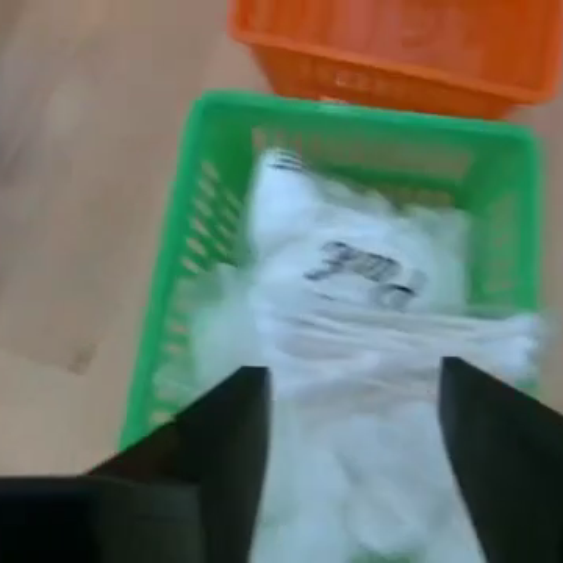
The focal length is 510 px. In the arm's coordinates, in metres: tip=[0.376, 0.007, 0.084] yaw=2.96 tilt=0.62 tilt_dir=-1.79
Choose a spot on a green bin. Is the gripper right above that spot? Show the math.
Green bin: at (177, 268)
Spot straight below the gripper: (341, 387)
Offset right in the image ~ -0.050 m
Offset up in the image ~ 0.038 m
Image right, in the arm's axes = (cos(yaw), sin(yaw)) = (cos(2.96), sin(2.96)) = (-0.984, 0.181)
Image up, in the arm's axes = (-sin(yaw), cos(yaw)) = (-0.181, -0.984)
Move = offset right * image right + offset up * image up = -0.050 * (-0.984, 0.181) + 0.038 * (-0.181, -0.984) = (0.042, -0.046) m
New position = tip + move = (0.376, 0.007) + (0.042, -0.046) = (0.418, -0.039) m
Length of the move = sqrt(0.042**2 + (-0.046)**2) = 0.062 m
Lined up (within 0.02 m)? 0.062 >= 0.02, so no
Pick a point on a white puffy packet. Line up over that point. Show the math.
White puffy packet: at (366, 313)
Spot straight below the gripper: (341, 387)
Offset right in the image ~ 0.008 m
Offset up in the image ~ 0.021 m
Image right, in the arm's axes = (cos(yaw), sin(yaw)) = (cos(2.96), sin(2.96)) = (-0.984, 0.181)
Image up, in the arm's axes = (-sin(yaw), cos(yaw)) = (-0.181, -0.984)
Move = offset right * image right + offset up * image up = 0.008 * (-0.984, 0.181) + 0.021 * (-0.181, -0.984) = (-0.012, -0.019) m
New position = tip + move = (0.376, 0.007) + (-0.012, -0.019) = (0.364, -0.012) m
Length of the move = sqrt((-0.012)**2 + (-0.019)**2) = 0.022 m
Lined up already (within 0.02 m)? 0.022 >= 0.02, so no
